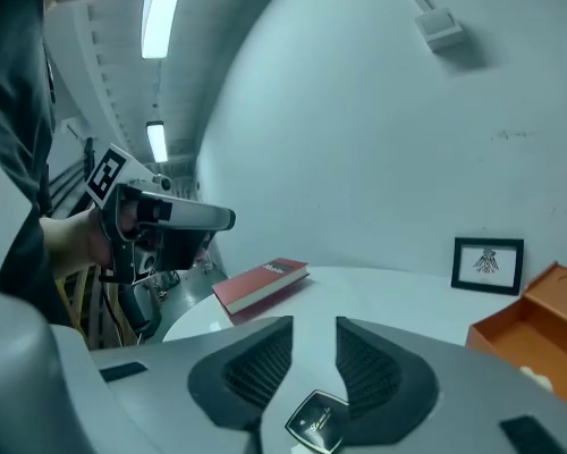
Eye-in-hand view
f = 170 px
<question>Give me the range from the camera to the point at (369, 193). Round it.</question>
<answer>Roughly 0.45 metres from the viewpoint.</answer>
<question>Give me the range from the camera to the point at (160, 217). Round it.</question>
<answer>Roughly 0.17 metres from the viewpoint.</answer>
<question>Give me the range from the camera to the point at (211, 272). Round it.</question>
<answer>Roughly 4.02 metres from the viewpoint.</answer>
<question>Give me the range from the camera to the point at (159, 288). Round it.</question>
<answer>Roughly 3.00 metres from the viewpoint.</answer>
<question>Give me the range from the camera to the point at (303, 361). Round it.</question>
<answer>Roughly 0.24 metres from the viewpoint.</answer>
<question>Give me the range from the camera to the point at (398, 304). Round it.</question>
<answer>Roughly 0.29 metres from the viewpoint.</answer>
